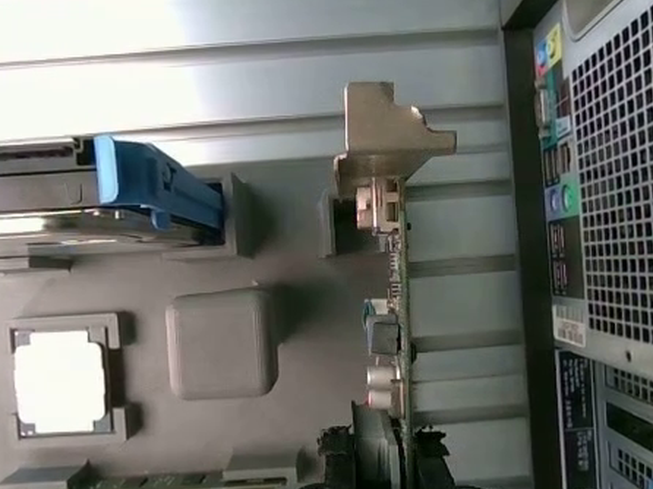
Of the pair the spot at (599, 160) and the spot at (502, 21), the one farther out is the spot at (502, 21).
The camera sees the spot at (413, 180) at a depth of 303 mm.
Looking through the camera, the spot at (198, 458) is about 293 mm away.
From where the picture was taken, the spot at (46, 372) is about 282 mm away.
The distance from the camera to the spot at (75, 357) comes out to 283 mm.
